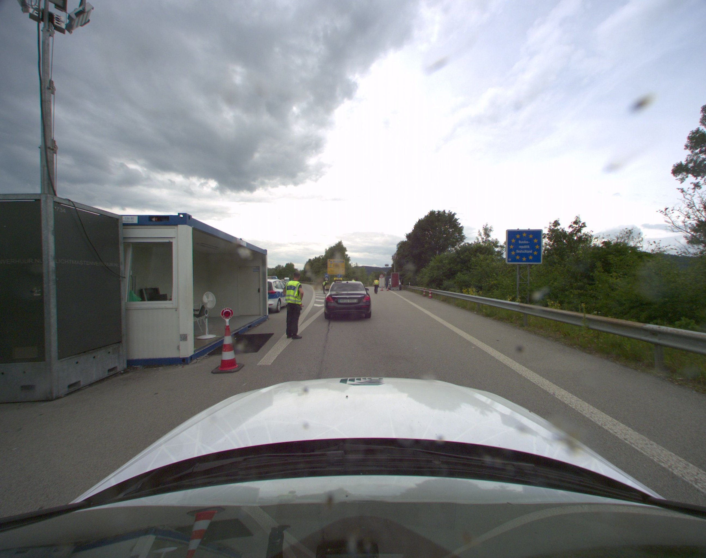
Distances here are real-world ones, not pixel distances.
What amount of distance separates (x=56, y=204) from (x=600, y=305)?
11593mm

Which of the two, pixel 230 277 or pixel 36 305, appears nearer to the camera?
pixel 36 305

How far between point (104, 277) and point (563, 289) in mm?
14930

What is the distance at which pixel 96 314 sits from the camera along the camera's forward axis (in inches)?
164

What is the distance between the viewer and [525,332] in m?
7.43

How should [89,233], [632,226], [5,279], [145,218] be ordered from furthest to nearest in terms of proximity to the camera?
1. [632,226]
2. [145,218]
3. [89,233]
4. [5,279]

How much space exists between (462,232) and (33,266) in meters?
44.5

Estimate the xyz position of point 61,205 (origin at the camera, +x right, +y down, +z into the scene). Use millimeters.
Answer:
(-4102, -985, 3651)

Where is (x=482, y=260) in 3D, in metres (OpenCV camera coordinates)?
(10.21, -1.41, 21.68)

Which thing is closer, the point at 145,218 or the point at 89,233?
the point at 89,233

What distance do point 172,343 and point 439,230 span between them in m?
37.8

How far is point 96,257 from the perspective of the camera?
4.18 m

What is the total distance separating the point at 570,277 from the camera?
10.7 m

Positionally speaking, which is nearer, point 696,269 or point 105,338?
point 105,338

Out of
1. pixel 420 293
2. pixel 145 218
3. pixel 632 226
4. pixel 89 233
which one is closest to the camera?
pixel 89 233

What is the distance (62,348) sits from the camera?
3614mm

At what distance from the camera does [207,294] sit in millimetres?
6590

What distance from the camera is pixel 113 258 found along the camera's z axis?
4.48 m

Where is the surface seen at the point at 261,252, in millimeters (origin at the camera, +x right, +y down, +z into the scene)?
(-3675, -921, 10087)

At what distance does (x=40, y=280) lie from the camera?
357cm

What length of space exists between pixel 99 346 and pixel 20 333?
34.3 inches

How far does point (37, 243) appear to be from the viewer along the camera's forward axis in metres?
3.57

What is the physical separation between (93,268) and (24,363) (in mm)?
1434
